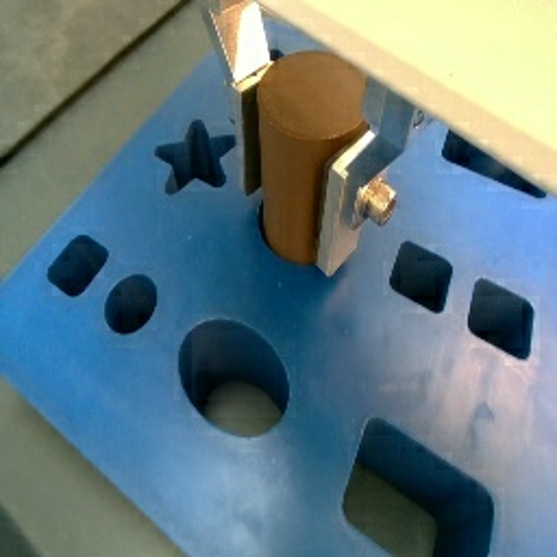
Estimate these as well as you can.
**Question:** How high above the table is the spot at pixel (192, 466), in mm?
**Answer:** 44

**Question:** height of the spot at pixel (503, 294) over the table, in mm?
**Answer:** 39

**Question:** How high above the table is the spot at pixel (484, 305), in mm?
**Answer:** 28

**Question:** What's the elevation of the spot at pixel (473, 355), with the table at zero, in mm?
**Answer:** 44

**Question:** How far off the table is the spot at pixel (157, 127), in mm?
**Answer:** 49

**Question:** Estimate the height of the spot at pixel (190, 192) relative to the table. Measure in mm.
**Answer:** 47

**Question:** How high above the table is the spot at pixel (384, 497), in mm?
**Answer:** 0

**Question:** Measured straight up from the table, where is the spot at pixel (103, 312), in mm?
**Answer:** 46

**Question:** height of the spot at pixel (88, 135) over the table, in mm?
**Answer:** 0

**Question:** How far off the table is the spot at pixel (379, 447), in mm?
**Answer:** 26

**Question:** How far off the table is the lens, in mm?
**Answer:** 168

